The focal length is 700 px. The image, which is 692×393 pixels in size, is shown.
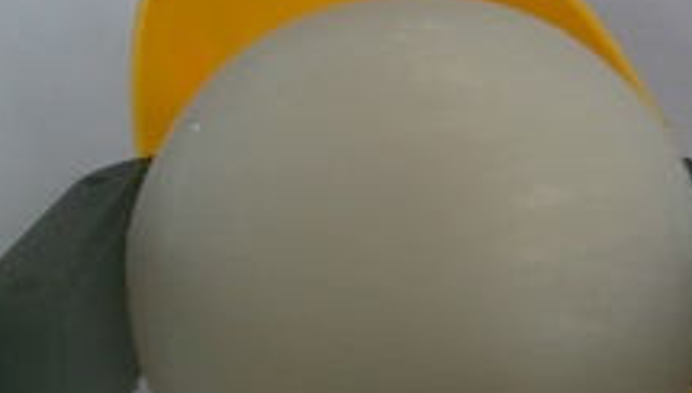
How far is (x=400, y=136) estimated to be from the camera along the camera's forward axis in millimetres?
62

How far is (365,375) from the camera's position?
6.2 cm

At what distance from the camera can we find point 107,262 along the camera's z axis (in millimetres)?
77

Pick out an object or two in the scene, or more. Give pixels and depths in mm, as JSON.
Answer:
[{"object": "white ball", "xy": [416, 268], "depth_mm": 61}]

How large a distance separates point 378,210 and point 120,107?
0.409 ft

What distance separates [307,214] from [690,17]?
0.13 meters

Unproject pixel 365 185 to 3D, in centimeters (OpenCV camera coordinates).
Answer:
(0.2, -0.1, 6.2)

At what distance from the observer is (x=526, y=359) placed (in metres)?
0.06

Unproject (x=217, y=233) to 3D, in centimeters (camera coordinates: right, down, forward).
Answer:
(-1.2, 0.3, 6.5)

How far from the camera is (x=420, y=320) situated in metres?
0.06

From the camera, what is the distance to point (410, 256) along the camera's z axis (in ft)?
0.20

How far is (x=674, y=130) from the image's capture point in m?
0.16

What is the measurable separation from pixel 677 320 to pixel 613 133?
0.062ft

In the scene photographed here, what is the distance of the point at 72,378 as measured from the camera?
0.07 m

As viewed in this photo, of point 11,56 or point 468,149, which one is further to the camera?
point 11,56

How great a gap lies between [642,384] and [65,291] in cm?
5.5
